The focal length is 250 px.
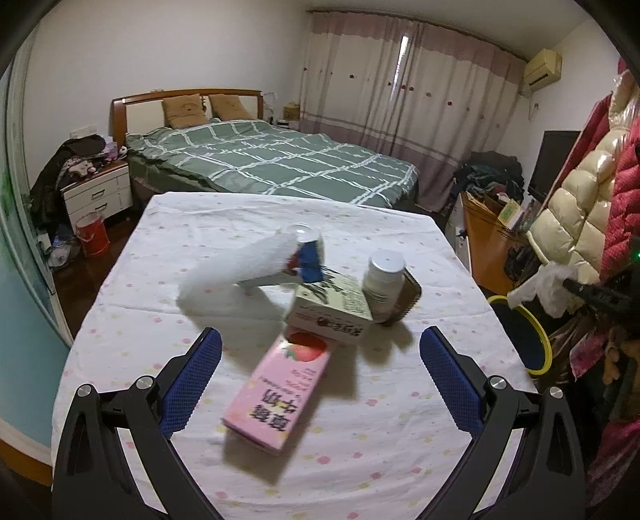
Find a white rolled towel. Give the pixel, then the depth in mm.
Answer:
(240, 268), 237 mm

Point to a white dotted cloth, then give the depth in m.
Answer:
[160,320], 0.237 m

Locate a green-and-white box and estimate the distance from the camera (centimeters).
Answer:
[332, 310], 20.8 centimeters

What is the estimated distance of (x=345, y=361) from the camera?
24.8 cm

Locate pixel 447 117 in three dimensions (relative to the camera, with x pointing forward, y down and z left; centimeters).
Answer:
(230.0, -177.6, -158.3)

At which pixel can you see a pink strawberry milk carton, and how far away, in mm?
(278, 394), 169 mm

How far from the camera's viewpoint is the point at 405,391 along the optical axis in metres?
0.225

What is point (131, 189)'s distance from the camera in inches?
57.93

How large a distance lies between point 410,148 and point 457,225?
1.595m

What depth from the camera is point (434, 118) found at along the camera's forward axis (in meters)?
2.384

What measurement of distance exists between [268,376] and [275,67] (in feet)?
11.965

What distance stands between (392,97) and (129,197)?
3.074m

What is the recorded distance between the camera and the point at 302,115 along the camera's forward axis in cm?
310.8

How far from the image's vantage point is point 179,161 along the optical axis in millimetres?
1219

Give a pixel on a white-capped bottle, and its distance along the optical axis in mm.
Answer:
(384, 276), 251 mm

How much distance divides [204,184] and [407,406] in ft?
4.070

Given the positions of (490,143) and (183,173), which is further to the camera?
(490,143)

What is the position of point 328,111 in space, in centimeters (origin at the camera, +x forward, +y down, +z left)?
(293.7, -209.9, -15.1)

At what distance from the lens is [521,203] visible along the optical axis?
5.293 feet

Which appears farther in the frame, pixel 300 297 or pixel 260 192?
pixel 260 192

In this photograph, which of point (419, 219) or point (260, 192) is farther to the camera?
point (260, 192)

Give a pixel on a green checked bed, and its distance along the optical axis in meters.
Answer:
(272, 164), 1.367 meters

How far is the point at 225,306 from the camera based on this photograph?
10.88 inches
